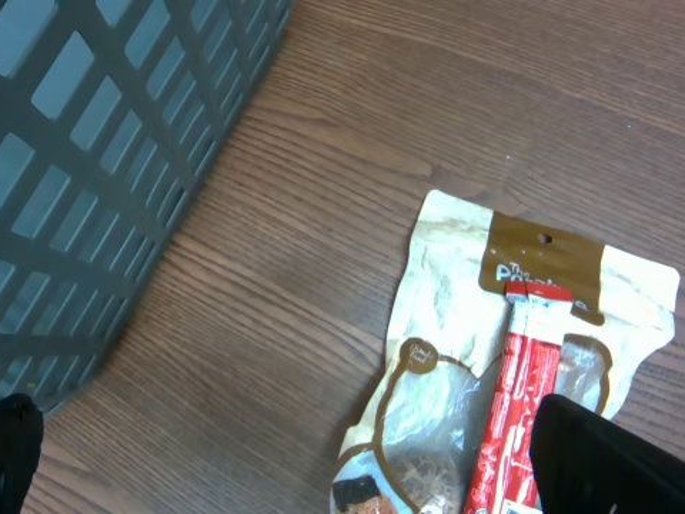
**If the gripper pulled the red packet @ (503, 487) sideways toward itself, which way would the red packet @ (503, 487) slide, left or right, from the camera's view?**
left

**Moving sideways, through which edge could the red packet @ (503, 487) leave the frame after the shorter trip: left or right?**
right

